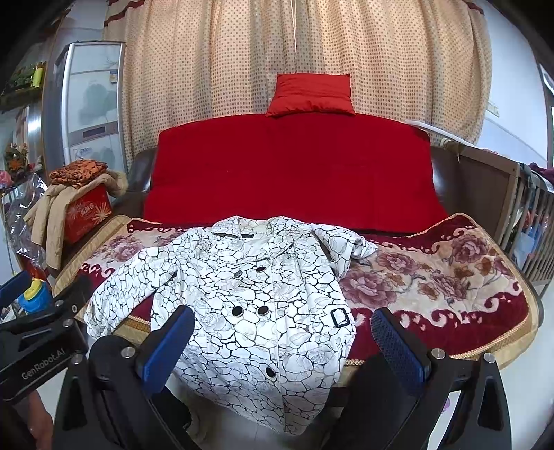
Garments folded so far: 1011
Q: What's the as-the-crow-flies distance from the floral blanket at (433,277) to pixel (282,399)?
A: About 614 millimetres.
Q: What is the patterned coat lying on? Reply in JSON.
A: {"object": "patterned coat", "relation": "on", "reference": "floral blanket"}
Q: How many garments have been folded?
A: So far, 1011 garments have been folded.
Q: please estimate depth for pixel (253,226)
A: About 738 millimetres.
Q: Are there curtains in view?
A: Yes, there are.
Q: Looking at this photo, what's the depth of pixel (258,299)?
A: About 494 millimetres.
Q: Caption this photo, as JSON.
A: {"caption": "A black-and-white patterned coat laid out in a room with long curtains, seen between robot grippers"}
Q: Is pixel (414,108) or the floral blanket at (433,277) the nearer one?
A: The floral blanket at (433,277).
